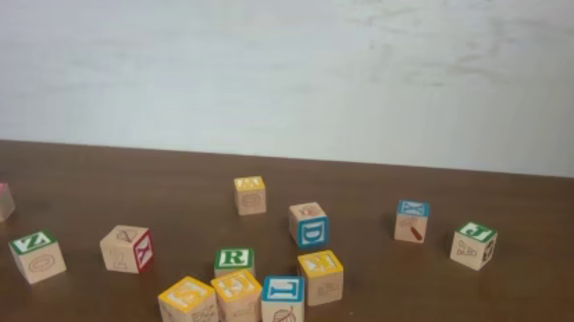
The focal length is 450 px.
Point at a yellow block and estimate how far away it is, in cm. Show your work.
Position in the image: (321, 264)
Endpoints: (302, 267), (338, 260)
Size in the image = √((338 − 302)² + (267 − 260)²) = 37 px
True size ≈ 3.0 cm
Depth = focal length × true size ÷ size in the image = 450 × 3.0 ÷ 37 = 36.5 cm
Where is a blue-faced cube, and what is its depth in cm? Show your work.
Position in the image: (284, 287)
Endpoints: (261, 304), (303, 304)
Size in the image = 303 − 261 = 42 px
True size ≈ 3.0 cm
Depth = focal length × true size ÷ size in the image = 450 × 3.0 ÷ 42 = 32.1 cm
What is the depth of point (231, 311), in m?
0.333
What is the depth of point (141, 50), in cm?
59.0
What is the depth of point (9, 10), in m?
0.580
